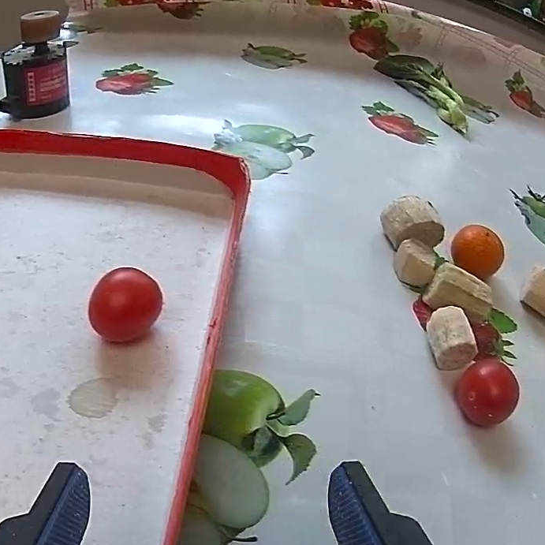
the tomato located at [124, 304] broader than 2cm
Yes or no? Yes.
